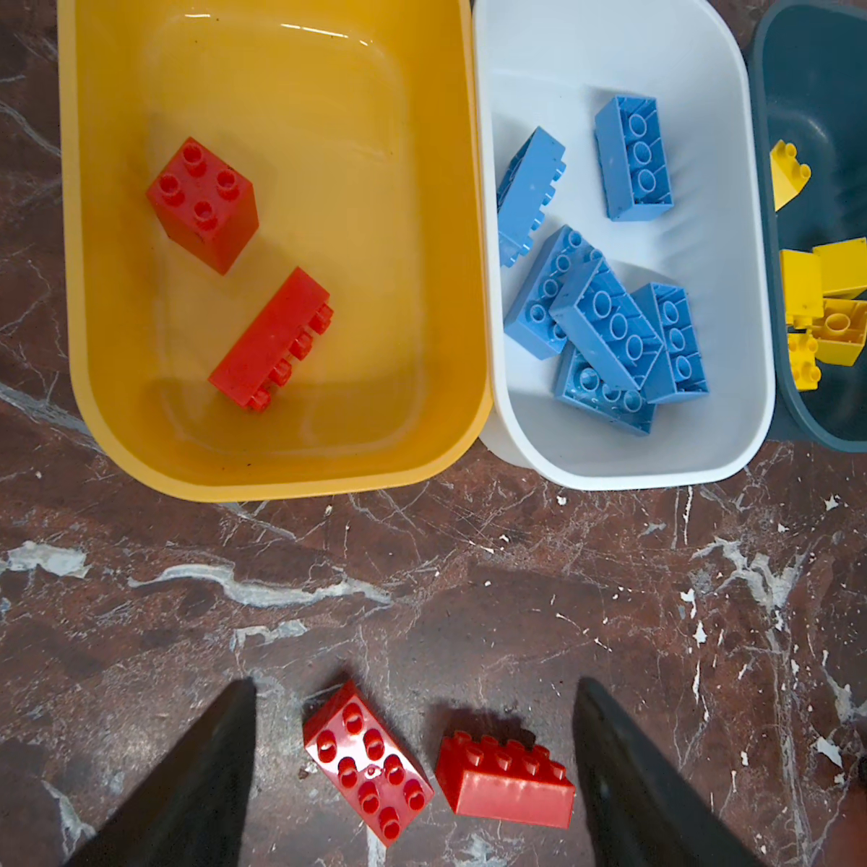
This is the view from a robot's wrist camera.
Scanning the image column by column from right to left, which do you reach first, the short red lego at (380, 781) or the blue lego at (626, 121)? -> the blue lego
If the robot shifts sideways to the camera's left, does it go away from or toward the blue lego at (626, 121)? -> away from
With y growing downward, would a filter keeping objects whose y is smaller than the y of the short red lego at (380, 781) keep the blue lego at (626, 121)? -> yes
